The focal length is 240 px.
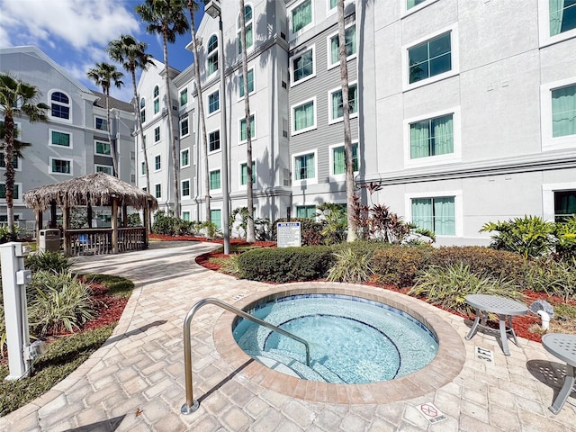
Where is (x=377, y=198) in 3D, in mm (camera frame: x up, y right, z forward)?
(948, 4840, 12977)

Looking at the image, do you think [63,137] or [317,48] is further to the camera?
[63,137]

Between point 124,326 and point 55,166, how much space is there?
32.7m

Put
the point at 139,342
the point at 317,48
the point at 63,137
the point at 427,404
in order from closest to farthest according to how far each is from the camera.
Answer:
the point at 427,404 → the point at 139,342 → the point at 317,48 → the point at 63,137

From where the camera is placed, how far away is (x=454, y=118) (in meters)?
10.8

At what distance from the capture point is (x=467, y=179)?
412 inches

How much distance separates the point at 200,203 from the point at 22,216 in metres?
18.3

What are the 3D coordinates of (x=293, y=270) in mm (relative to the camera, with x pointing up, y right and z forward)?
(-1665, 179, 7344)

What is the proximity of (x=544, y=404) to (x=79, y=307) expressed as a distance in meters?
7.52

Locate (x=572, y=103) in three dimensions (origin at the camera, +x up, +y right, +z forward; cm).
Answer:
(404, 1019, 859)

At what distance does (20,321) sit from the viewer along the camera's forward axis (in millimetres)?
3096

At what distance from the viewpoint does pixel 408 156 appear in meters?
12.1

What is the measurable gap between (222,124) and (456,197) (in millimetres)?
11120

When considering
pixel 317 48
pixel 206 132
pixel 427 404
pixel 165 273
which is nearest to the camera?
pixel 427 404

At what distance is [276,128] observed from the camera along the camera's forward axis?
683 inches

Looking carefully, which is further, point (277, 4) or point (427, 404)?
point (277, 4)

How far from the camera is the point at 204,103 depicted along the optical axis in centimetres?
2256

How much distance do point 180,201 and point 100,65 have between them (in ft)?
58.6

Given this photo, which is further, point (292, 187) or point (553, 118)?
point (292, 187)

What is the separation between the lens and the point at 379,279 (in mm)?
7152

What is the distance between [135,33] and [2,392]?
30787mm

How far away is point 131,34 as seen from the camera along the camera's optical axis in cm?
2347

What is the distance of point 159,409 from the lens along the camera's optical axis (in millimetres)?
2662
